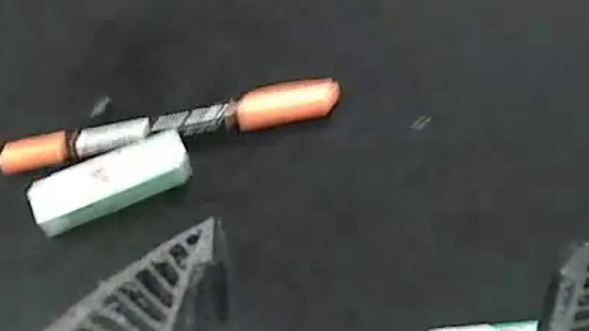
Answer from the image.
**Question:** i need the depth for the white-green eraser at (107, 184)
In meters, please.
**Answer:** 0.270 meters

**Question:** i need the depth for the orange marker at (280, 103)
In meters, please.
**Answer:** 0.290 meters

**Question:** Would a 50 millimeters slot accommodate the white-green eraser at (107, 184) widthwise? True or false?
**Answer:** true

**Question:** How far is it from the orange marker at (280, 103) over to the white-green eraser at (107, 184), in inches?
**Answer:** 3.1 inches

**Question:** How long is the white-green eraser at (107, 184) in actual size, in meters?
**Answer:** 0.063 meters

